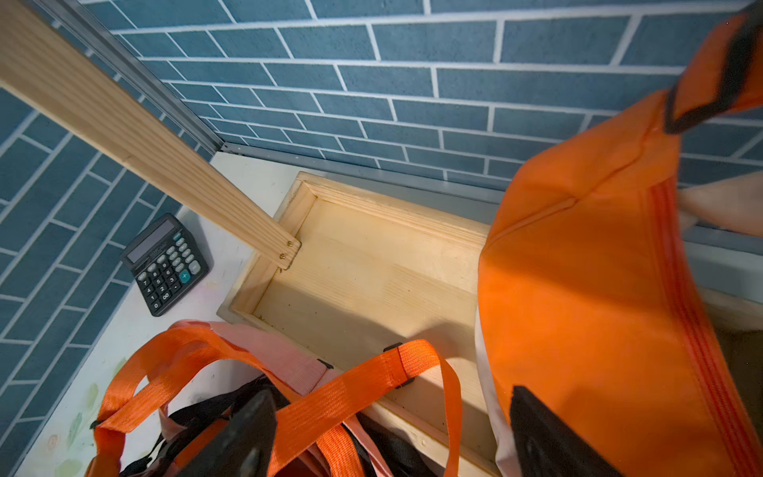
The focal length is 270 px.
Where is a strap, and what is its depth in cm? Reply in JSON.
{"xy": [353, 391], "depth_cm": 27.1}
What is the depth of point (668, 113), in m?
0.100
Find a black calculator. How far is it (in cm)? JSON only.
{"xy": [165, 262], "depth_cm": 47.6}
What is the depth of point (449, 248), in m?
0.368
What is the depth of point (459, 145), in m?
0.358
